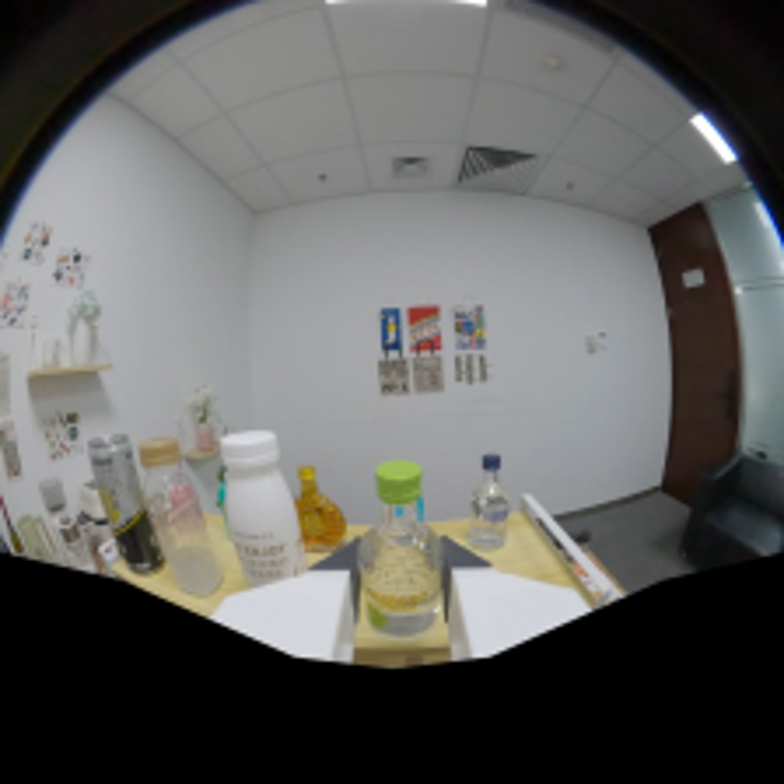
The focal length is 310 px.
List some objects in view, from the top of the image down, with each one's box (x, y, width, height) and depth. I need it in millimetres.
colorful wall poster: [410, 304, 31, 50]; 1952 mm
colorful wall poster: [455, 304, 31, 46]; 1940 mm
colorful wall poster: [382, 308, 20, 46]; 1959 mm
colorful wall poster: [378, 357, 32, 39]; 1981 mm
white plastic bottle: [220, 430, 88, 158]; 169 mm
clear bottle with brown cap: [140, 438, 84, 157]; 180 mm
clear bottle with blue cap: [469, 455, 42, 95]; 266 mm
amber glass bottle: [298, 466, 48, 87]; 284 mm

